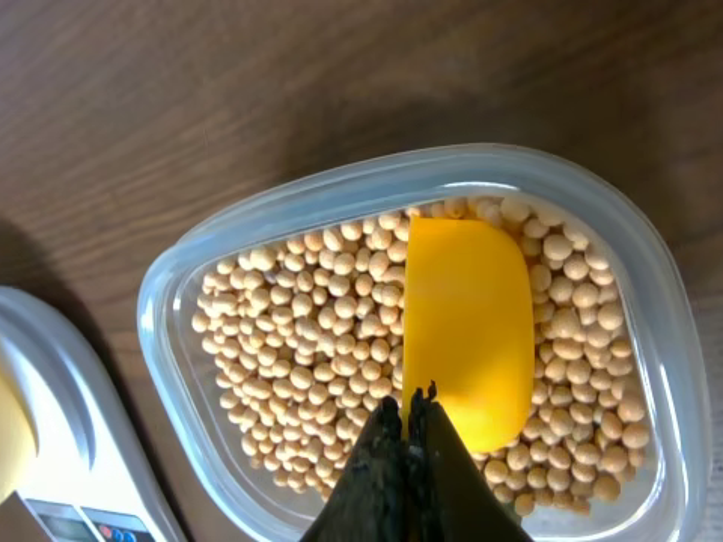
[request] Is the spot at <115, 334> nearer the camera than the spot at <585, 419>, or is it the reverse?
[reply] The spot at <585, 419>.
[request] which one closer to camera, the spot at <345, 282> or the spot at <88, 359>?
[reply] I'd say the spot at <345, 282>.
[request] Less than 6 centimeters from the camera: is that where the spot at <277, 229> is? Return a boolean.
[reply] False
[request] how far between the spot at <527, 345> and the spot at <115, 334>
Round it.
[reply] ~27 centimeters
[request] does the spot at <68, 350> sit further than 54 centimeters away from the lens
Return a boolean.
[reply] False
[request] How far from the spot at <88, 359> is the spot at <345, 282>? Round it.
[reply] Estimated: 23 centimeters.
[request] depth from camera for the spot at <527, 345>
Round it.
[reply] I'd say 12 centimeters.
